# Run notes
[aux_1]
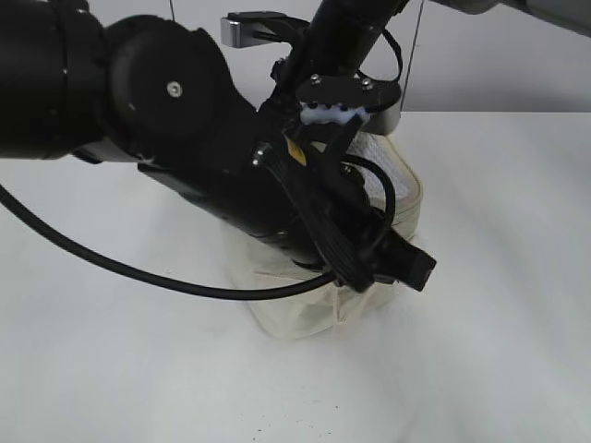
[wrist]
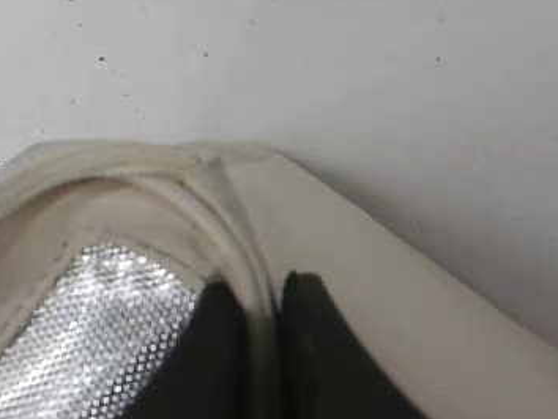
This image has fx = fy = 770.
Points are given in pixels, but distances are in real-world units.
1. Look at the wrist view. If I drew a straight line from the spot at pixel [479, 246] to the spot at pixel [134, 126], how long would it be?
9.8 cm
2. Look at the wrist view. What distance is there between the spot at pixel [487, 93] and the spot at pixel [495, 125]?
0.8 cm
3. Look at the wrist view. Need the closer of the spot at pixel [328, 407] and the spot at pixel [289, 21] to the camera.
The spot at pixel [328, 407]
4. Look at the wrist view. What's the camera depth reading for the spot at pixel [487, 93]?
18.8 cm
